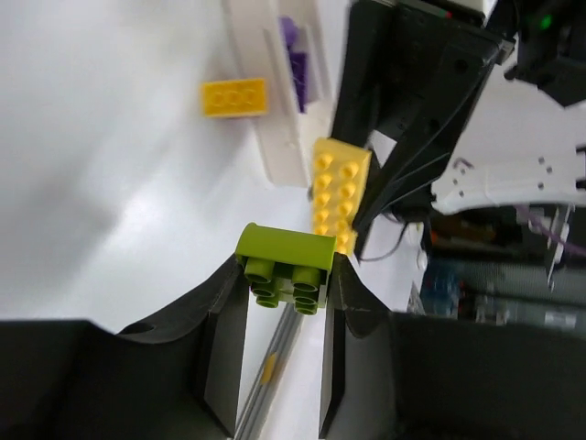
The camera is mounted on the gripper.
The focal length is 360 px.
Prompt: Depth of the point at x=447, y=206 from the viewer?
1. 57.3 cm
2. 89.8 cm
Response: 1

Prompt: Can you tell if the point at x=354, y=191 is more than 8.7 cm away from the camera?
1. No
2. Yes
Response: 2

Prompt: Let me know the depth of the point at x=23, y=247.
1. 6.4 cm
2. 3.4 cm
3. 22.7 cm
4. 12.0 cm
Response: 3

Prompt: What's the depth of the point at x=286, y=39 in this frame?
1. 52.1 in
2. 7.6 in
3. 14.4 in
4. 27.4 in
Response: 3

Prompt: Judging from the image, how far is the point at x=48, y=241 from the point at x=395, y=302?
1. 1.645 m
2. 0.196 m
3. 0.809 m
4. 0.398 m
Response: 3

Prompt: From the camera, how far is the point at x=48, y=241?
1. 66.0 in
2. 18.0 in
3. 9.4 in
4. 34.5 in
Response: 3

